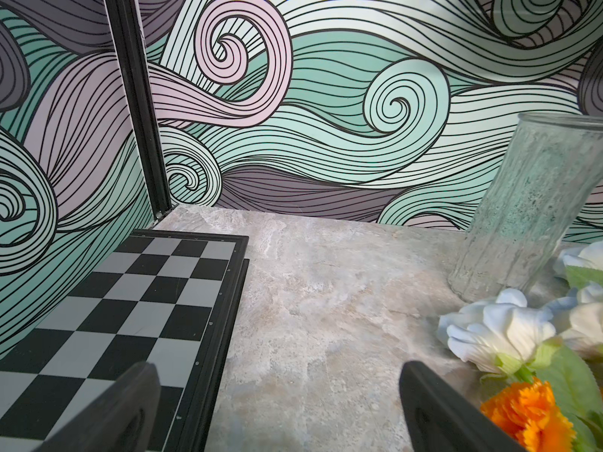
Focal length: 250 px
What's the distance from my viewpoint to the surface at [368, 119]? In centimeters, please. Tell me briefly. Close to 46.0 centimeters.
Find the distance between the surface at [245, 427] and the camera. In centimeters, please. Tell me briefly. Roughly 18.9 centimeters.
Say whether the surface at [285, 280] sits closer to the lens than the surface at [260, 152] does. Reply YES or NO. YES
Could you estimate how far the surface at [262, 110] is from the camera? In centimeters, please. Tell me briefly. Around 45.1 centimeters.
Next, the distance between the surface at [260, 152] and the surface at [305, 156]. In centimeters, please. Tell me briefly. My estimate is 8.6 centimeters.
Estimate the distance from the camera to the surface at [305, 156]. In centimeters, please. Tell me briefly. 49.0 centimeters or so.
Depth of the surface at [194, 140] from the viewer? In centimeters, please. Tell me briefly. Depth: 47.5 centimeters.
